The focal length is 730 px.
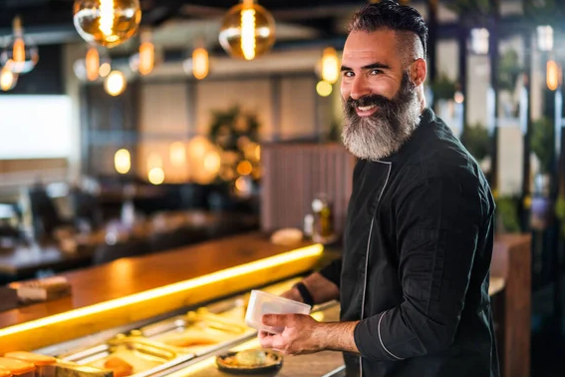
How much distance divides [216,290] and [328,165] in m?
1.46

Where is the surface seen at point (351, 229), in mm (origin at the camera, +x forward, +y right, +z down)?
(2135, 200, 120)

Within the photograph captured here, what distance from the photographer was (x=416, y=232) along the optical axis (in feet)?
5.89

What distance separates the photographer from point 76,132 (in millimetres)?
13898

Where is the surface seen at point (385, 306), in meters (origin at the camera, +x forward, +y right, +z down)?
(1.97, 0.28, 0.32)

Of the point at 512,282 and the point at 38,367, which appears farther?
the point at 512,282

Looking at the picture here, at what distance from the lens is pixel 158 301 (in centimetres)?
285

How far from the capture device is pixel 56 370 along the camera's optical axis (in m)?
2.19

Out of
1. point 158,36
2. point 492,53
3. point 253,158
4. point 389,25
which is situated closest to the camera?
point 389,25

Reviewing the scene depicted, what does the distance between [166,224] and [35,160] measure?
6403mm

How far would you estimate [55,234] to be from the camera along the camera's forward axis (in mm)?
7071

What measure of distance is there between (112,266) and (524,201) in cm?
335

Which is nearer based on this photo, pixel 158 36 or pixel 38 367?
pixel 38 367

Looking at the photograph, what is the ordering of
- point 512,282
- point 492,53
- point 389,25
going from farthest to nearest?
point 492,53 > point 512,282 > point 389,25

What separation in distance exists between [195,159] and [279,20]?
3992 millimetres

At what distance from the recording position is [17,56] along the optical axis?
16.1ft

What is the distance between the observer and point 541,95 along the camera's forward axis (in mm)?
8222

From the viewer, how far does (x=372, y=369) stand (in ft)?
6.75

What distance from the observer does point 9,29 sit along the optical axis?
8.46m

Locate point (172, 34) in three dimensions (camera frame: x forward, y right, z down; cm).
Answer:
(1231, -183, -258)

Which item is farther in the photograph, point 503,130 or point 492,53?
point 503,130

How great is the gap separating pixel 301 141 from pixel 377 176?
9.51ft

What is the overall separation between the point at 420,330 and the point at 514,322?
88.8 inches
